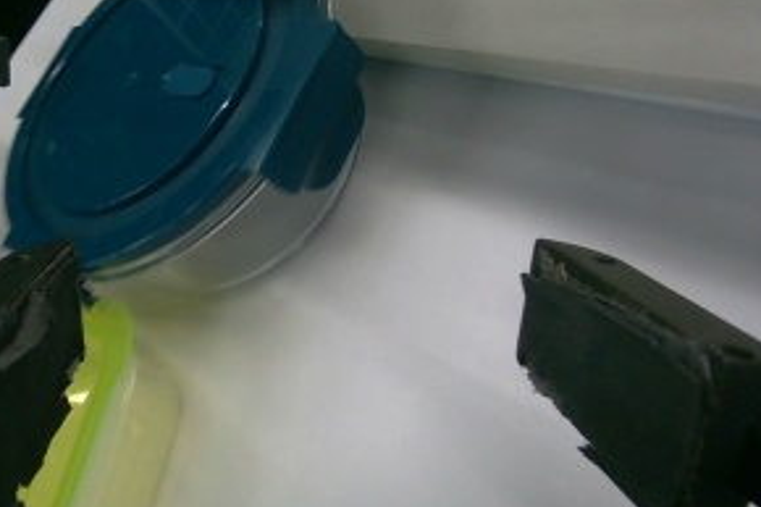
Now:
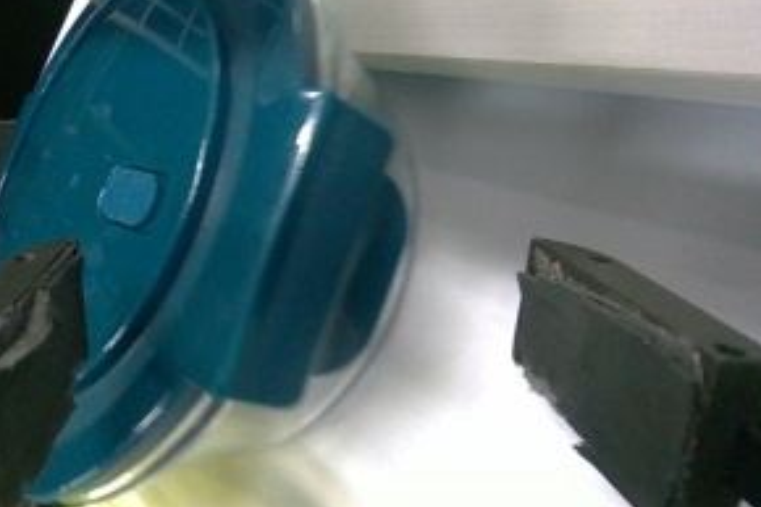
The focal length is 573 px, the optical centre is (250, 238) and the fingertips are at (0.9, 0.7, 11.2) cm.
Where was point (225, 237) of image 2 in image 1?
[264, 96]
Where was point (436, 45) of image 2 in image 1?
[386, 34]
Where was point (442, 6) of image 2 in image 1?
[390, 11]
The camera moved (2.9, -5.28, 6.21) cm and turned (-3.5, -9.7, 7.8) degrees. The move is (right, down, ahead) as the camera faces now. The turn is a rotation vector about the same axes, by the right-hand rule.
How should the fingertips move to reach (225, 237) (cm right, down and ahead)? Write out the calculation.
Match in image 1: (264, 96)
Lens distortion: small
Corrected for the turn = (264, 96) rotated by (3.5, 9.7, -7.8) degrees = (341, 48)
Parallax in y = 48 - 237 = -189 px
Pixels from centre = 48 - 238 = -190 px
Depth = (focal length × move down - pixels from centre × move ahead) / parallax = (573 × (-5.28) - (-190) × 6.21) / (-189) = (-3025.44 - (-1179.9)) / (-189) = -1845.54 / (-189) = 9.8 cm
Right of the camera = (x - centre x) × depth / focal length = (225 - 250) × 9.8 / 573 = -0.4 cm
Down from the camera = (y - centre y) × depth / focal length = (237 - 238) × 9.8 / 573 = 0.0 cm
From the fingertips = (right, down, depth) - fingertips = (-0.4, 0.0, 9.8) - (0.9, 0.7, 11.2) = (-1.3, -0.7, -1.4) cm
Between the fingers? maybe
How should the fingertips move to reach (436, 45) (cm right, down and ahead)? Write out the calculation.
Match in image 1: (386, 34)
Lens distortion: small
Corrected for the turn = (386, 34) rotated by (3.5, 9.7, -7.8) degrees = (464, -44)
Parallax in y = -44 - 45 = -89 px
Pixels from centre = -44 - 238 = -282 px
Depth = (focal length × move down - pixels from centre × move ahead) / parallax = (573 × (-5.28) - (-282) × 6.21) / (-89) = (-3025.44 - (-1751.22)) / (-89) = -1274.22 / (-89) = 14.3 cm
Right of the camera = (x - centre x) × depth / focal length = (436 - 250) × 14.3 / 573 = 4.6 cm
Down from the camera = (y - centre y) × depth / focal length = (45 - 238) × 14.3 / 573 = -4.8 cm
From the fingertips = (right, down, depth) - fingertips = (4.6, -4.8, 14.3) - (0.9, 0.7, 11.2) = (3.7, -5.5, 3.1) cm
Between the fingers? no
